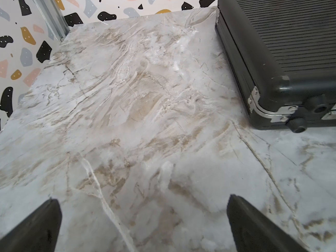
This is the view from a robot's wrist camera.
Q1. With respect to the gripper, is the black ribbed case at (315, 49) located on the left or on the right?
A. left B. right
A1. B

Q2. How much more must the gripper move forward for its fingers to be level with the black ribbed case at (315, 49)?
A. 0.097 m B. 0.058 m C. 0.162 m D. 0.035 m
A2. A

